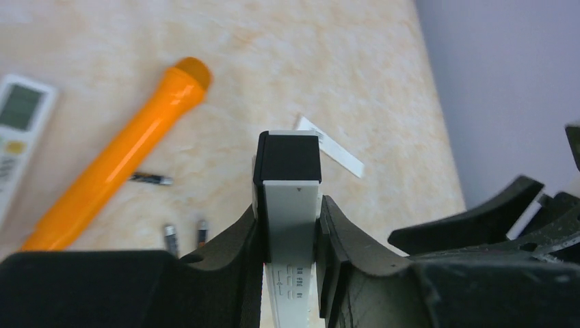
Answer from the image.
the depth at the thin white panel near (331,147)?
48 centimeters from the camera.
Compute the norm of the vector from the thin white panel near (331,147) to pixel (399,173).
Best guess: 19 centimeters.
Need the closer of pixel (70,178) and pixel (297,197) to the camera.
The nearer one is pixel (297,197).
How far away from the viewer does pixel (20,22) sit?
Its depth is about 26 centimeters.
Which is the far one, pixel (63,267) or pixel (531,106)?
Pixel (531,106) is deeper.
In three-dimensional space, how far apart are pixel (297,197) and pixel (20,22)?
Roughly 33 centimeters in a straight line.
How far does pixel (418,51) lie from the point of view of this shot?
Its depth is about 72 centimeters.
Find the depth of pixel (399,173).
58 centimeters from the camera.
